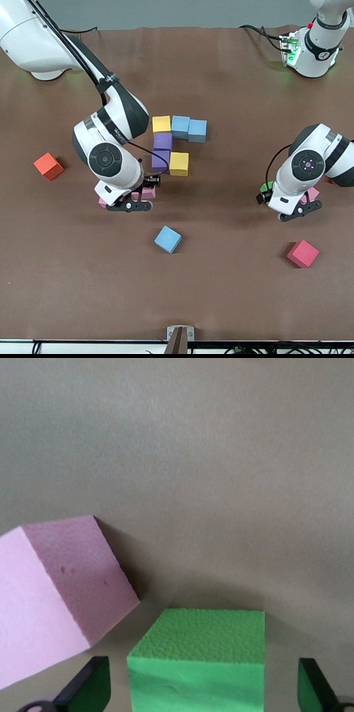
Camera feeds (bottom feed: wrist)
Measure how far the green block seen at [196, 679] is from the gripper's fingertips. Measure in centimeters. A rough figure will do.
Approximately 3 cm.
